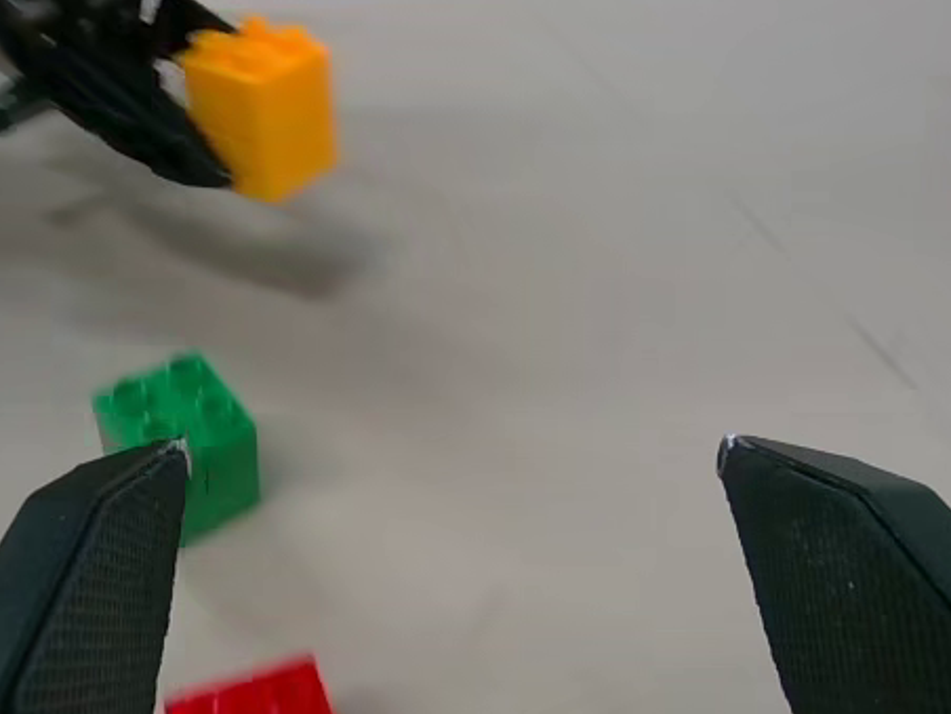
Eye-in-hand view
* **depth at the orange-yellow studded plastic cube at (257, 83):** 22.5 centimeters
* **the orange-yellow studded plastic cube at (257, 83)_width:** 4.0 centimeters
* **measured depth of the green cube at (173, 401):** 21.2 centimeters
